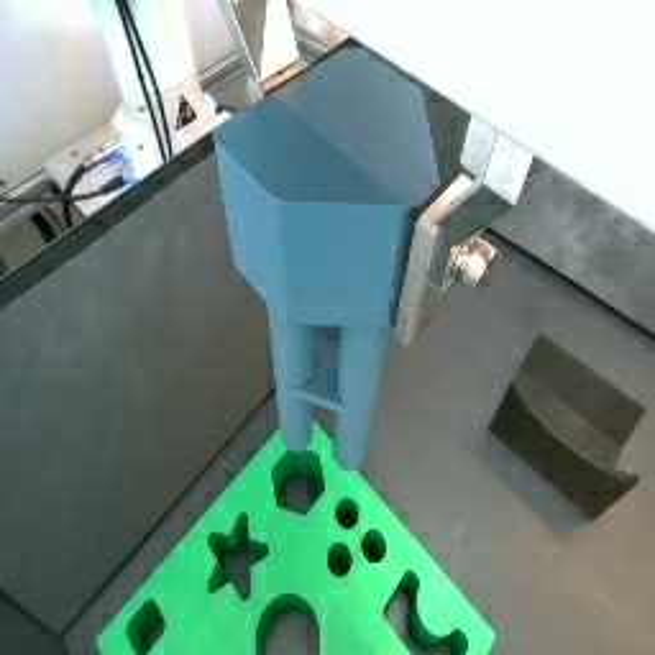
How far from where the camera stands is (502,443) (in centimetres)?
44.8

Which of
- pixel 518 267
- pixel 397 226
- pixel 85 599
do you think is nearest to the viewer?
pixel 397 226

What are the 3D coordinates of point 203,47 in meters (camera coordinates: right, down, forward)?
(-0.239, -0.436, 0.816)

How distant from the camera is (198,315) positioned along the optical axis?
43.3 centimetres

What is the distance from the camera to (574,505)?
41.4cm

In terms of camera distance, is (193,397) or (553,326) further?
(553,326)

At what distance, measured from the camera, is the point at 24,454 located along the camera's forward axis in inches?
13.85

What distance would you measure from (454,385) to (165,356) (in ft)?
1.090

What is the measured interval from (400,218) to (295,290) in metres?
0.044

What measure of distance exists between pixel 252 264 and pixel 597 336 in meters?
0.526

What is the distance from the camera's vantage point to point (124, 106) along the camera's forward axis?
55.5 centimetres

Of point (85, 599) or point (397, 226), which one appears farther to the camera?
point (85, 599)

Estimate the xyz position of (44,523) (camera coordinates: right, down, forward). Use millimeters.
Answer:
(-249, 131, 360)

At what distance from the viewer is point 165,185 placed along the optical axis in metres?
0.419

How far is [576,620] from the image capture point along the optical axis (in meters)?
0.366

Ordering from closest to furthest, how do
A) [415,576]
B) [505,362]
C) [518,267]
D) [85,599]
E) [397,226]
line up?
[397,226] → [415,576] → [85,599] → [505,362] → [518,267]

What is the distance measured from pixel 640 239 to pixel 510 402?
0.913 ft

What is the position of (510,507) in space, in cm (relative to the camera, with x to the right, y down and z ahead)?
(19.9, 13.9, 41.5)

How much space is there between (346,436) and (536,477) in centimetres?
31.4

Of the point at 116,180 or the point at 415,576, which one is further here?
the point at 116,180

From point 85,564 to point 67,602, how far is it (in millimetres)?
27

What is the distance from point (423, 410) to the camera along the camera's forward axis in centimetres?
47.0

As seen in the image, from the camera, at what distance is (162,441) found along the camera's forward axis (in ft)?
1.356
